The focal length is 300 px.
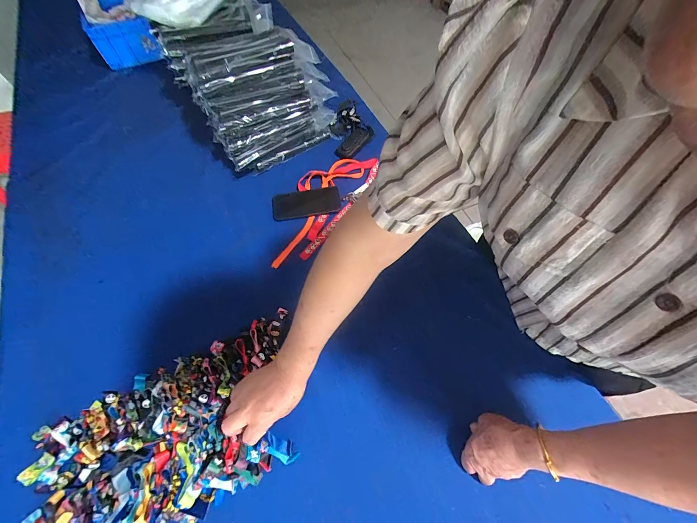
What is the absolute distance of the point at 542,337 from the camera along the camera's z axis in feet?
1.582

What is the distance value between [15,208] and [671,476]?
1215mm

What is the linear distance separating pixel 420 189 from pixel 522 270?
0.371 ft

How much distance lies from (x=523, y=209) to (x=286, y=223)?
0.600 metres

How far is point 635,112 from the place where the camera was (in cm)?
14.6

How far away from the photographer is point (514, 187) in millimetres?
230

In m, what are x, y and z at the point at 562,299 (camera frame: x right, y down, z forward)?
(0.178, 0.032, 0.249)

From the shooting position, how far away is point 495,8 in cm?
17.5

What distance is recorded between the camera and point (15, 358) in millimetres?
594

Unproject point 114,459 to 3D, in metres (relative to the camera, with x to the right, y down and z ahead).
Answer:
(-0.383, 0.324, 0.490)

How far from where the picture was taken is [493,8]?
175 mm

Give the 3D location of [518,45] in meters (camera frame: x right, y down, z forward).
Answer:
(0.102, -0.130, 0.180)

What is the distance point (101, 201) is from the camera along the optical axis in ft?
2.535

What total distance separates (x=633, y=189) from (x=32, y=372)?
3.112 ft

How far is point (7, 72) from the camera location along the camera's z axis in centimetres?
135.6

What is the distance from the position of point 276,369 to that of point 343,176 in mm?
531

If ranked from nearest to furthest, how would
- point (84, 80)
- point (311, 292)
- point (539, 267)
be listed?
point (539, 267)
point (311, 292)
point (84, 80)

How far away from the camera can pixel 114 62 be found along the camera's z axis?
1.009m

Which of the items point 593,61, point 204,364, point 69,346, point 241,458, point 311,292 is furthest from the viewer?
point 69,346

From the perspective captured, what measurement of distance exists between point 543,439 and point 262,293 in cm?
64.0

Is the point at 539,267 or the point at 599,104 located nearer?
the point at 599,104

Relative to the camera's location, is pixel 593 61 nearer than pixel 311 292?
Yes

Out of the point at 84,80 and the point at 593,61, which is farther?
the point at 84,80
